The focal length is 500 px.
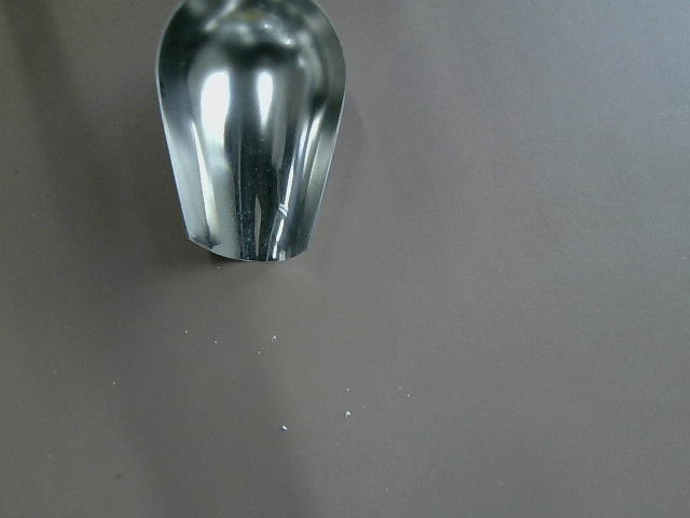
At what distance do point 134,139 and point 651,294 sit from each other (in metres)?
0.322

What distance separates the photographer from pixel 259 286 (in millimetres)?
299

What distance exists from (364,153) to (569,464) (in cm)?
22.6

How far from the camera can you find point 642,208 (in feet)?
0.970

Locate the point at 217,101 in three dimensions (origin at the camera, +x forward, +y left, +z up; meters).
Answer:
(0.265, 0.069, 0.083)

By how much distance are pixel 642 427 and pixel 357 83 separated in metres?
0.270

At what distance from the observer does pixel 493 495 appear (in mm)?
306

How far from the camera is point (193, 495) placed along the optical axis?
0.307 m

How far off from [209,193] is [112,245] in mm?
75

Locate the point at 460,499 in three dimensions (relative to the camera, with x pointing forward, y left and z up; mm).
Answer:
(306, -70, -148)

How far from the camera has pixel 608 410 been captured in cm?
30.3

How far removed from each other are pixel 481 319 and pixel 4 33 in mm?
329

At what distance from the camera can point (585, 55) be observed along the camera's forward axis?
290 millimetres

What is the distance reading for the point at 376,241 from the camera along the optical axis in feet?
0.975

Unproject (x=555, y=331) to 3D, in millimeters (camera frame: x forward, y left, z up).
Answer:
(300, -126, -45)

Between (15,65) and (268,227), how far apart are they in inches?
7.06

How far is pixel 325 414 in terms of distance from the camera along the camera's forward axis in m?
0.303

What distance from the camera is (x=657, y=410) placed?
0.303m
